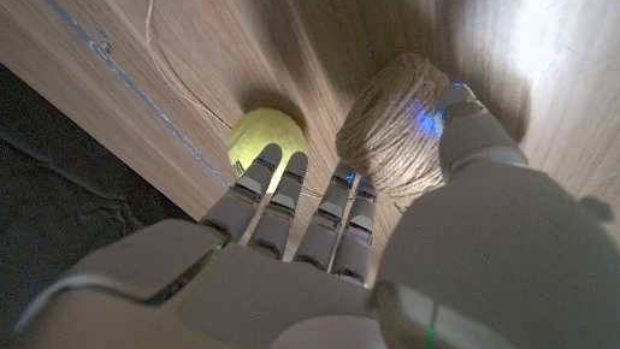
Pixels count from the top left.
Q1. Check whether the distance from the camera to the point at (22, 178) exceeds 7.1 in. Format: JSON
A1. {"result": true}

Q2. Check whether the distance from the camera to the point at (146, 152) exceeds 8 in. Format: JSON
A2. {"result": true}

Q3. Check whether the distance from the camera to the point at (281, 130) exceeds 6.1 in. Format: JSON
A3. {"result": true}

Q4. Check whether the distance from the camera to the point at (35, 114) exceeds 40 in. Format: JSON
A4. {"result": false}

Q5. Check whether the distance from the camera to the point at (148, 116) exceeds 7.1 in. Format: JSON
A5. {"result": true}

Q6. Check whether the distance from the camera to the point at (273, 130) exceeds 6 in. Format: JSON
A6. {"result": true}

